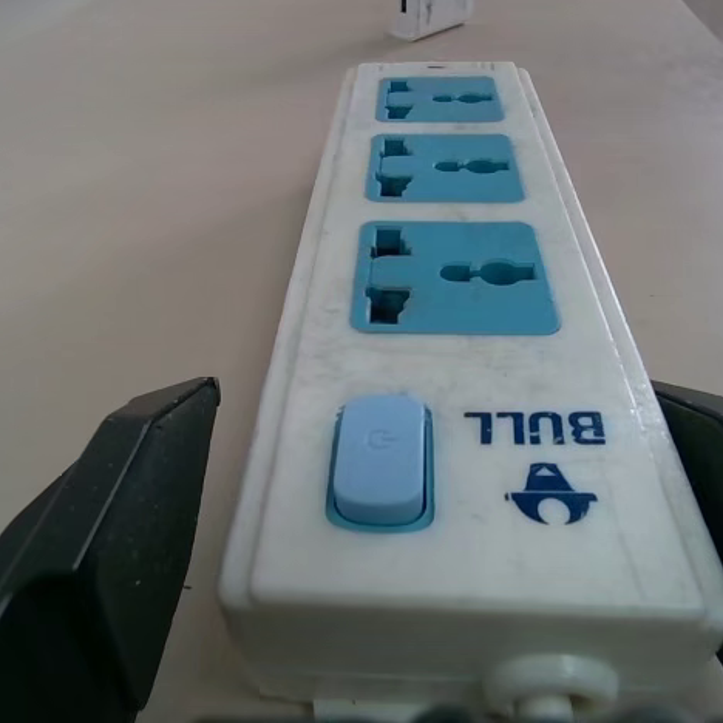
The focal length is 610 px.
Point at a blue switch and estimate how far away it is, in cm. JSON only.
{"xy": [379, 458], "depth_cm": 7.4}
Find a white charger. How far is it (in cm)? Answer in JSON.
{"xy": [428, 5], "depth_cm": 29.0}
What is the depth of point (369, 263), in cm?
10.9
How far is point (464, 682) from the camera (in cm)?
7.5
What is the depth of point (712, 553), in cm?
6.6
